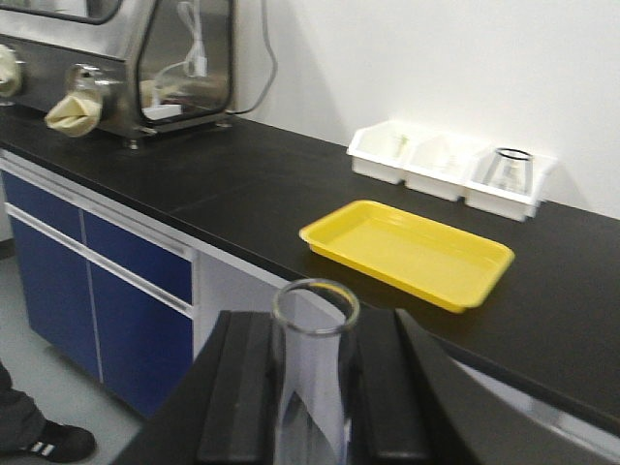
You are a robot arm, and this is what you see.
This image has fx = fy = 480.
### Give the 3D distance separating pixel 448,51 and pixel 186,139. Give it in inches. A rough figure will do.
I'd say 31 inches.

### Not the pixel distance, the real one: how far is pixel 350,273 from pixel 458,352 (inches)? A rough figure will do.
Looks like 9 inches.

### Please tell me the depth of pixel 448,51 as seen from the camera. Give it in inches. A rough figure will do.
Maybe 51 inches.

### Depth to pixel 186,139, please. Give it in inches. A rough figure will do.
About 57 inches from the camera.

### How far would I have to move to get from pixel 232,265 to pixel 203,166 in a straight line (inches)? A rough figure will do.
That's roughly 17 inches.

